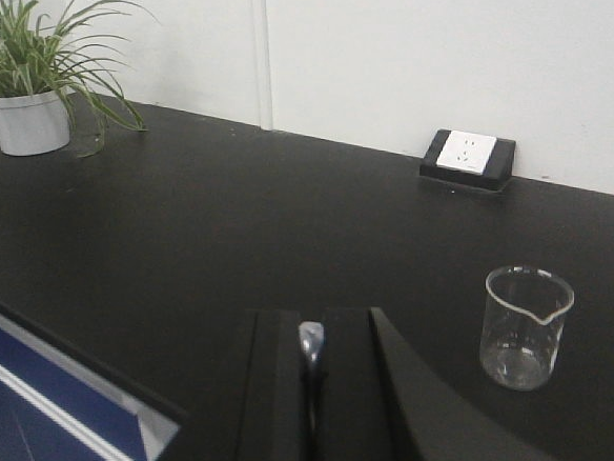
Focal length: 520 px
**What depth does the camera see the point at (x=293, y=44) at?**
Close to 111.8 cm.

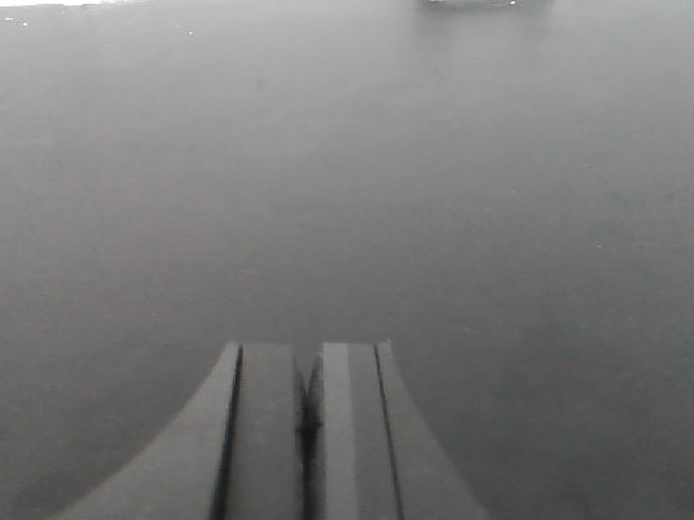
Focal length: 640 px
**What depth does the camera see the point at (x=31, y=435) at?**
Close to 27.2 cm.

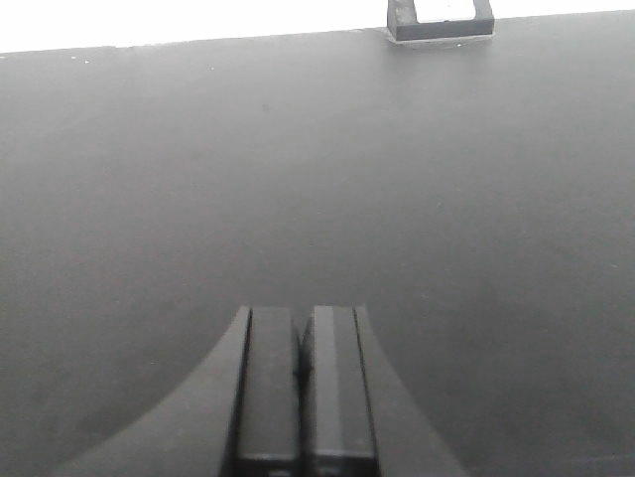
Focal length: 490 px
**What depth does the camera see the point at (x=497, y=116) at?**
Close to 50.9 cm.

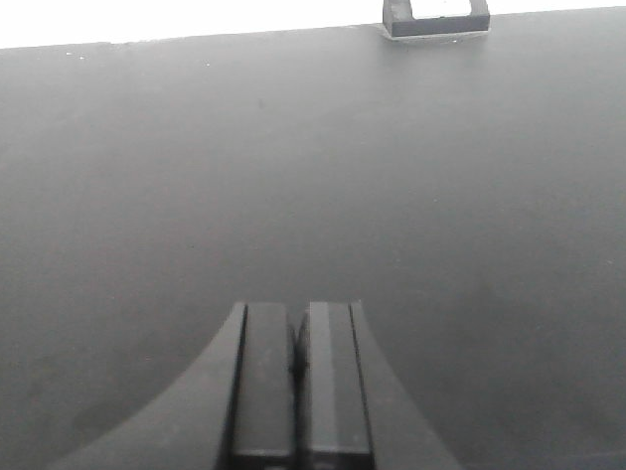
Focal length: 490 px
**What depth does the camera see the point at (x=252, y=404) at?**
Close to 8.7 cm.

